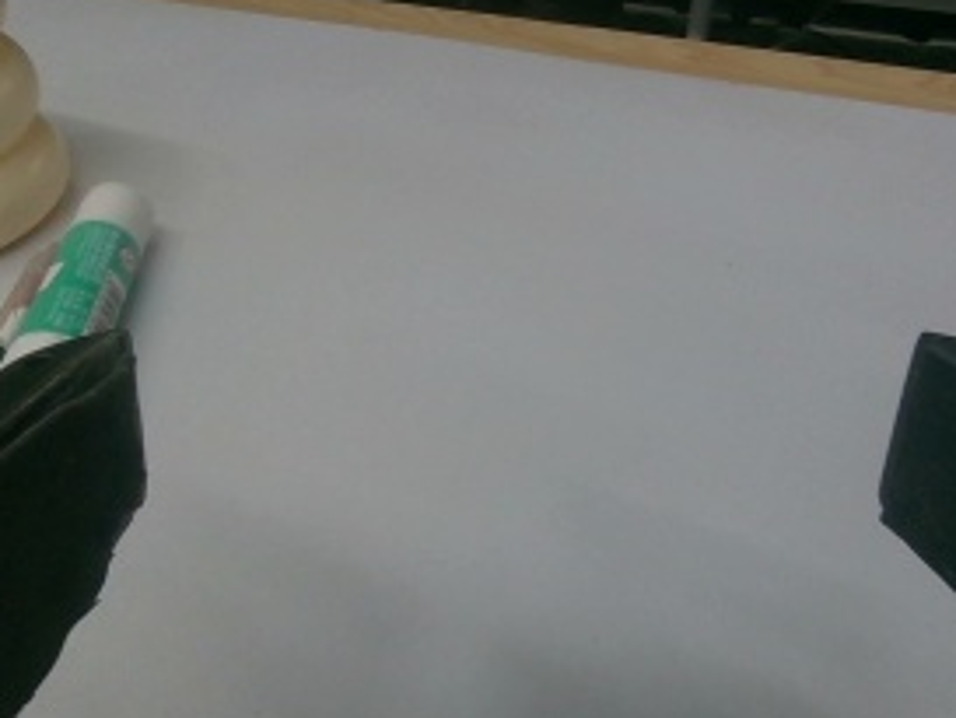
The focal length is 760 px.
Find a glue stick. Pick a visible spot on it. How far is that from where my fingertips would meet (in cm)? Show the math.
Where the fingertips would meet: at (493, 362), depth ≈ 11.2 cm
Glue stick: at (75, 309), depth ≈ 22.4 cm
Ahead = object depth - fingertip depth = 22.4 - 11.2 = 11.2 cm
Right of the fingertips ≈ -11.5 cm
Down from the fingertips ≈ -0.9 cm
Straight-line distance = √(ahead² + right² + down²) = √(11.2² + (-11.5)² + (-0.9)²) = 16.1 cm
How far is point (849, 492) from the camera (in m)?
0.190
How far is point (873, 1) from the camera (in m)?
1.461
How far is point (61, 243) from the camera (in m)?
0.252
